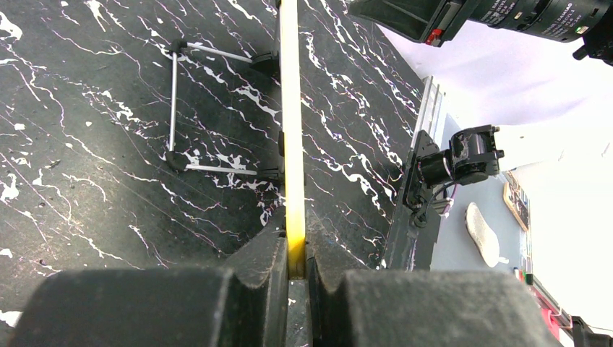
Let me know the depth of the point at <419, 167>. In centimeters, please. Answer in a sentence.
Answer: Measured from the camera, the point at <419, 167> is 61 cm away.
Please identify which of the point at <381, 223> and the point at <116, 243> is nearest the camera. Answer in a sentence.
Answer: Comparing how far the point at <381, 223> and the point at <116, 243> are from the camera, the nearer is the point at <116, 243>.
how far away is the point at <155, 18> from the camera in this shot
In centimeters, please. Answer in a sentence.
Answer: The range from the camera to the point at <155, 18> is 36 cm.
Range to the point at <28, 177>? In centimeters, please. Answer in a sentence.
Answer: The z-distance from the camera to the point at <28, 177> is 25 cm.
